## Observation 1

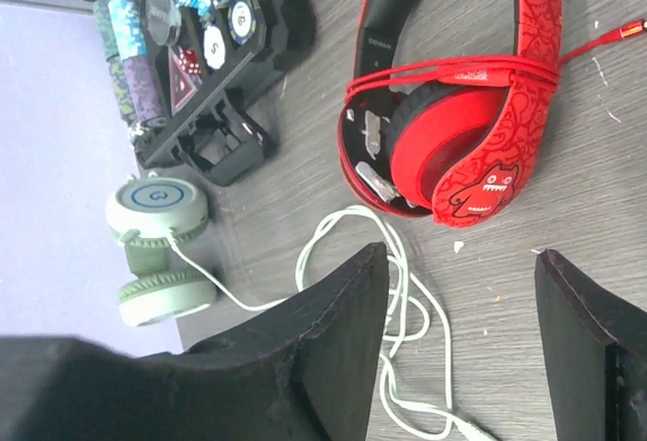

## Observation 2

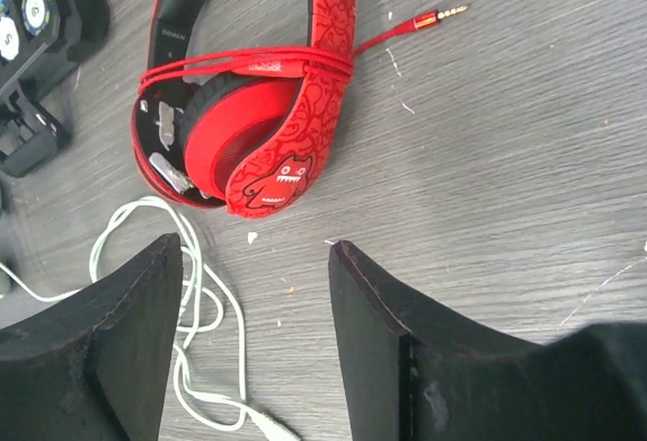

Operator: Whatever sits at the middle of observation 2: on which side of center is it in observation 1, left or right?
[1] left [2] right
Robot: [2] right
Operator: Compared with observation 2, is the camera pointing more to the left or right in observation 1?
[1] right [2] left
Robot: [2] left
